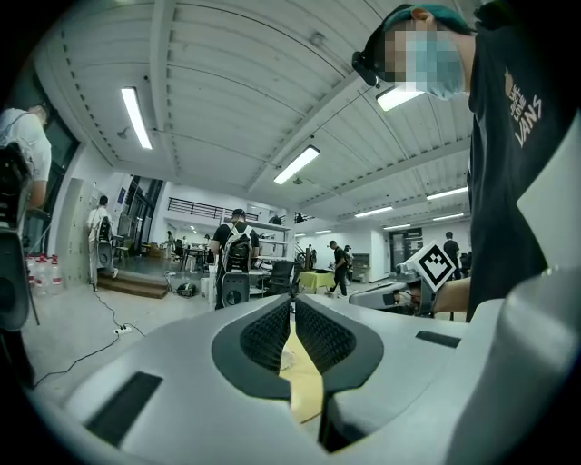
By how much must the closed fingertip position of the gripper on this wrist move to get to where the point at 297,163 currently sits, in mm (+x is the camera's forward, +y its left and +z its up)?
(2031, -90, 1151)

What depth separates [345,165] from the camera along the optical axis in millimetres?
2654

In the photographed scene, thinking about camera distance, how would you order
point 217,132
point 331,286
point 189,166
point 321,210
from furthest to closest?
1. point 321,210
2. point 331,286
3. point 189,166
4. point 217,132

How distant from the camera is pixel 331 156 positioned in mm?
2430

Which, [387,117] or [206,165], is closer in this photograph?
[387,117]

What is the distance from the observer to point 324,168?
9.264 feet

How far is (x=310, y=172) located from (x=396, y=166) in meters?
1.875

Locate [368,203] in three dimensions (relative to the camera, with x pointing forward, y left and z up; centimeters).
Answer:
(440.7, -269.2, 88.7)

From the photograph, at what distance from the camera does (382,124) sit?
1.519m

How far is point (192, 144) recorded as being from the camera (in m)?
2.036

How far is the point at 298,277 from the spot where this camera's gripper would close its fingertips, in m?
2.328

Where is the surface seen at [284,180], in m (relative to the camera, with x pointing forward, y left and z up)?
(2.710, 0.139, 1.001)

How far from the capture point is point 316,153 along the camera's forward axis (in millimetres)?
1883

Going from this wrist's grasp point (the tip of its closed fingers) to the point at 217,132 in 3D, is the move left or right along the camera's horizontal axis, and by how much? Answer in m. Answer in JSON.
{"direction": "left", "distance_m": 1.246}

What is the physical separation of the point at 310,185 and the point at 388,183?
2.122 meters

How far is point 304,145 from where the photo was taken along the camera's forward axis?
7.241 feet

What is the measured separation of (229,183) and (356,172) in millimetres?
3334

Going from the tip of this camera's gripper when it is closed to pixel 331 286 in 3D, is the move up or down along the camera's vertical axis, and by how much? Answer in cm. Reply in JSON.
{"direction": "down", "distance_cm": 151.9}

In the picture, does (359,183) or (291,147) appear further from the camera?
(359,183)

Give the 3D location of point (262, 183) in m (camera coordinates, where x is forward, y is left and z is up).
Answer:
(3.669, 0.795, 1.261)

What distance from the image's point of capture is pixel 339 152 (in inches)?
89.91

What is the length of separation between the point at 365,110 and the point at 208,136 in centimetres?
251.3

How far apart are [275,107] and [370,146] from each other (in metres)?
1.712

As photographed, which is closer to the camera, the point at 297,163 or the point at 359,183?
the point at 297,163

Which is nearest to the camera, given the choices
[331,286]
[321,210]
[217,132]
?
[217,132]

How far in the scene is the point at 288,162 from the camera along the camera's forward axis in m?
2.680

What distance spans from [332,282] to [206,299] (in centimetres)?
311.4
